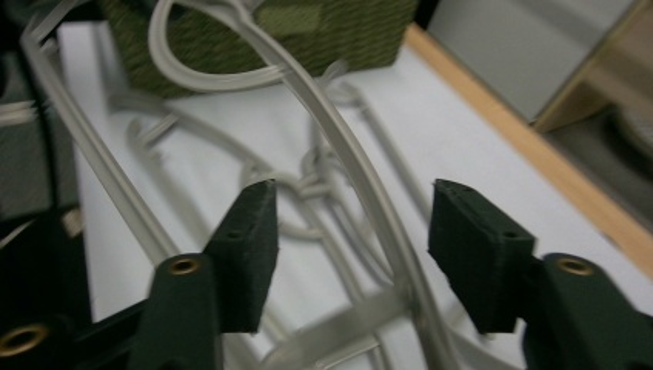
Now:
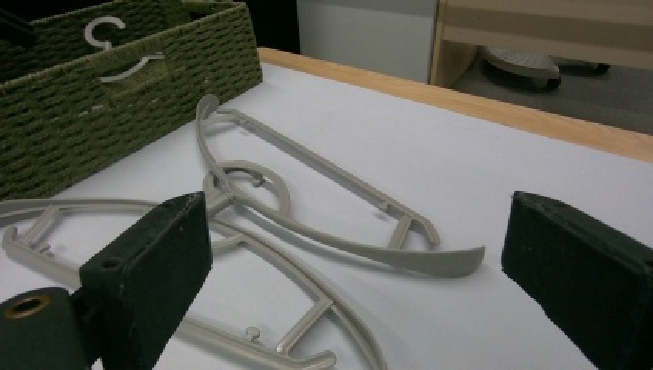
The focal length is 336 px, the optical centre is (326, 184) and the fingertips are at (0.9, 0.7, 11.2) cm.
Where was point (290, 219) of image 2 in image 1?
[369, 240]
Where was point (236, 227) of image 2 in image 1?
[320, 221]
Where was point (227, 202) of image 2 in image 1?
[320, 193]
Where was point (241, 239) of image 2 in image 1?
[320, 236]
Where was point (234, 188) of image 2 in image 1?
[331, 179]
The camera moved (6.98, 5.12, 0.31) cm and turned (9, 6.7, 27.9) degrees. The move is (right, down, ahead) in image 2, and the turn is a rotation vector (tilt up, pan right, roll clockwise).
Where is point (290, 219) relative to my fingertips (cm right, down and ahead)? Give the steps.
Same point in image 1: (369, 240)
Lens distortion: small
Corrected for the turn = (369, 240) rotated by (-9, -6.7, -27.9) degrees = (366, 275)
Parallax in x = 366 - 290 = 76 px
Pixels from centre = 366 - 326 = 40 px
Depth = (focal length · move right - pixels from centre · move ahead) / parallax = (336 · 6.98 - 40 · 0.31) / 76 = (2345.28 - 12.4) / 76 = 2332.88 / 76 = 30.7 cm
Right of the camera = (x - centre x) · depth / focal length = (290 - 326) · 30.7 / 336 = -3.3 cm
Down from the camera = (y - centre y) · depth / focal length = (219 - 184) · 30.7 / 336 = 3.2 cm
From the fingertips = (right, down, depth) - fingertips = (-3.3, 3.2, 30.7) - (0.9, 0.7, 11.2) = (-4.2, 2.5, 19.5) cm
Between the fingers? no
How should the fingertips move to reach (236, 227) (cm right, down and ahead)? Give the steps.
Same point in image 1: (320, 221)
Lens distortion: small
Corrected for the turn = (320, 221) rotated by (-9, -6.7, -27.9) degrees = (313, 282)
Parallax in x = 313 - 236 = 77 px
Pixels from centre = 313 - 326 = -13 px
Depth = (focal length · move right - pixels from centre · move ahead) / parallax = (336 · 6.98 - (-13) · 0.31) / 77 = (2345.28 - (-4.03)) / 77 = 2349.31 / 77 = 30.5 cm
Right of the camera = (x - centre x) · depth / focal length = (236 - 326) · 30.5 / 336 = -8.2 cm
Down from the camera = (y - centre y) · depth / focal length = (227 - 184) · 30.5 / 336 = 3.9 cm
From the fingertips = (right, down, depth) - fingertips = (-8.2, 3.9, 30.5) - (0.9, 0.7, 11.2) = (-9.1, 3.2, 19.3) cm
Between the fingers? no
